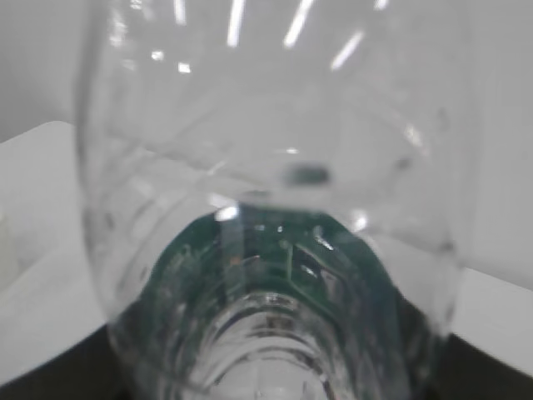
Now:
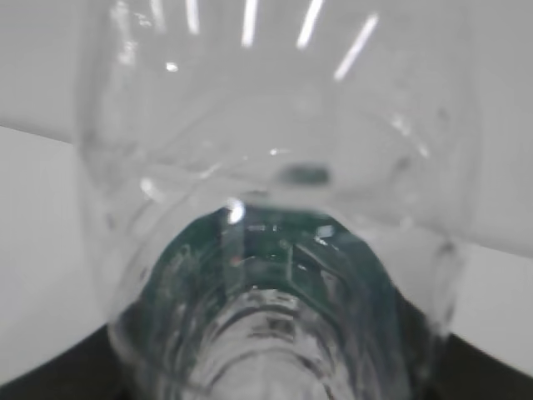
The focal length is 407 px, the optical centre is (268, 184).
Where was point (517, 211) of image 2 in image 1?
out of view
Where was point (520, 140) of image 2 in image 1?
out of view
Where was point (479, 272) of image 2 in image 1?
out of view
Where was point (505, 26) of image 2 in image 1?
out of view
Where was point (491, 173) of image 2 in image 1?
out of view
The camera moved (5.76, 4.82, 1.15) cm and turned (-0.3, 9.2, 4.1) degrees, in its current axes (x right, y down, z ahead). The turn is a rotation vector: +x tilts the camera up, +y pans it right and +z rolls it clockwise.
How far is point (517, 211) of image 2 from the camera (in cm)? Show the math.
Match in image 1: out of view, so can't triangulate
Estimated depth ~ 47.8 cm
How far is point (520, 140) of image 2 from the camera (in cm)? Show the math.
Match in image 1: out of view, so can't triangulate
Estimated depth ~ 42.6 cm
